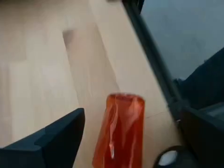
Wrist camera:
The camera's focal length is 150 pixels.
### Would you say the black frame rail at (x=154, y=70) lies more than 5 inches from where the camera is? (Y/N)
Y

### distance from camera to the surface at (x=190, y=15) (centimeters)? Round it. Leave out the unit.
102

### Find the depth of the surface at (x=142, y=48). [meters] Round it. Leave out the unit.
0.18

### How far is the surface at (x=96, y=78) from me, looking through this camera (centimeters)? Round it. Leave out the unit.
17

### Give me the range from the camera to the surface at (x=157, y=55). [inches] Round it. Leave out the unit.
7

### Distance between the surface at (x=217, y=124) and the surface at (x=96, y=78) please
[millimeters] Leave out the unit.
119

